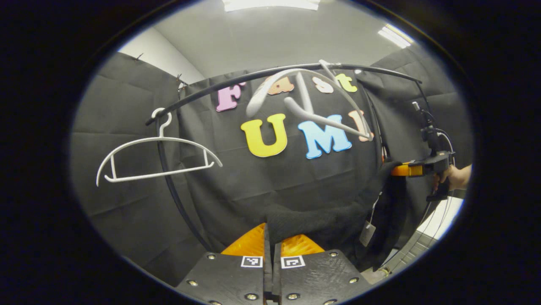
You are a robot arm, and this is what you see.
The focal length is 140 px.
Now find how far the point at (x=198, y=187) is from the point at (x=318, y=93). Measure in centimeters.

128.1 centimetres

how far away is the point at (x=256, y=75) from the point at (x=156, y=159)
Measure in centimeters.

80.7 centimetres

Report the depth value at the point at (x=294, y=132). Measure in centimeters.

96.3 centimetres

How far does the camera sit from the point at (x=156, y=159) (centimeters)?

62.2 centimetres

